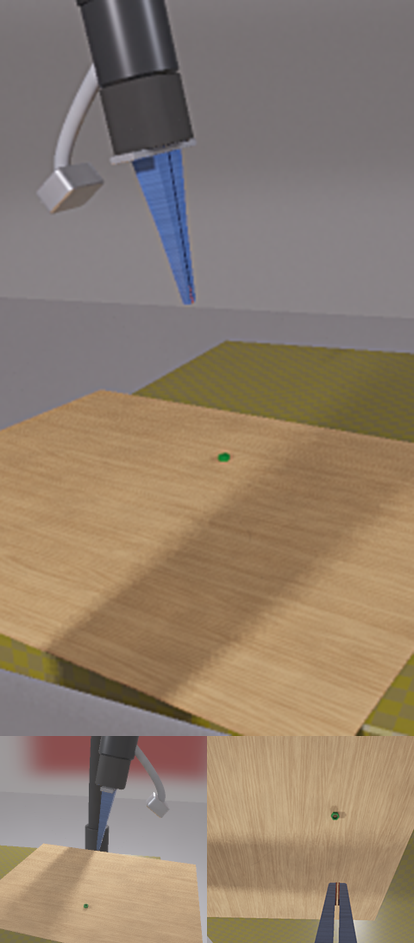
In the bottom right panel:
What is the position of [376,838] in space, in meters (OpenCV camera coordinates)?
(0.096, -0.002, 0.271)

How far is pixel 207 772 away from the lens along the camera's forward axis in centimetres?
23.4

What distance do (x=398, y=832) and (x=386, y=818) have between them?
31mm

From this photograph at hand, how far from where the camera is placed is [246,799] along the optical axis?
25.0 centimetres

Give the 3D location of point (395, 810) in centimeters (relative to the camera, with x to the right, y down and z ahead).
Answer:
(11.2, -3.8, 24.4)

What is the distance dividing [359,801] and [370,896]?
0.194m

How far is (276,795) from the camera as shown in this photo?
0.800ft

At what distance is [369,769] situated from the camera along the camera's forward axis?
217 millimetres

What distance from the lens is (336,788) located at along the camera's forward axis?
0.233 meters

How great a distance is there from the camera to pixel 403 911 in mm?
374

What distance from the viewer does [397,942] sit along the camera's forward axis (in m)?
0.449

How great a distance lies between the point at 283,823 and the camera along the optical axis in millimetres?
266

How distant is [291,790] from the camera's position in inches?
9.40

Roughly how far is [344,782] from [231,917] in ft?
1.115

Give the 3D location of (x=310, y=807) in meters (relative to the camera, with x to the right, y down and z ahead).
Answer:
(0.000, -0.040, 0.250)
